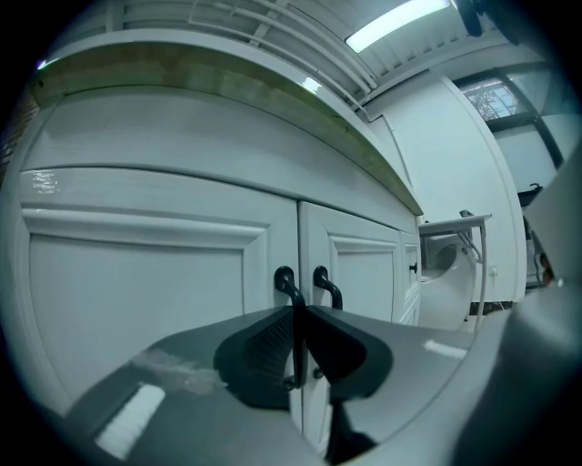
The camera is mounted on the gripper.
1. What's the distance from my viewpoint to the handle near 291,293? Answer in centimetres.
11.3 centimetres
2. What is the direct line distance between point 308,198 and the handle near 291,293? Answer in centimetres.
9.5 centimetres
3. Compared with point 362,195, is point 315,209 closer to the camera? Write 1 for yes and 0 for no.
1
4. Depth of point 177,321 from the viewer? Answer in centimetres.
8.0 centimetres
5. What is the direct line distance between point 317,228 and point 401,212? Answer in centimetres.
34.8 centimetres
